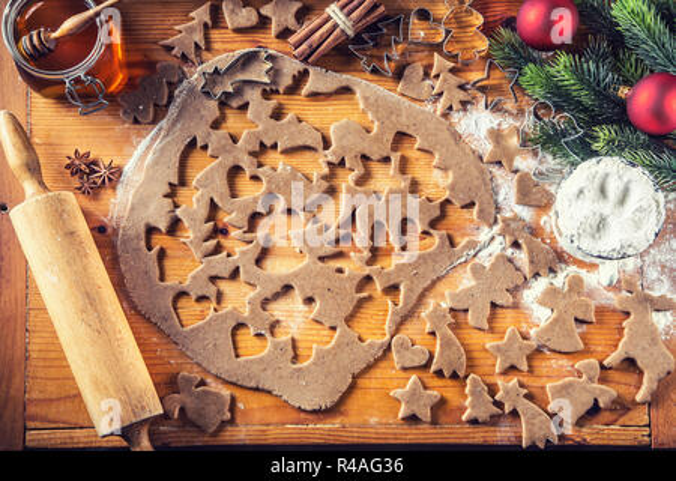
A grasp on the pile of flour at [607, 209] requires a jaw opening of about 11 cm.
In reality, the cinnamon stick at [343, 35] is 1 cm wide.
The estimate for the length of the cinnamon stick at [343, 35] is 9 cm.
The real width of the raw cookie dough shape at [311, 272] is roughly 35 cm.
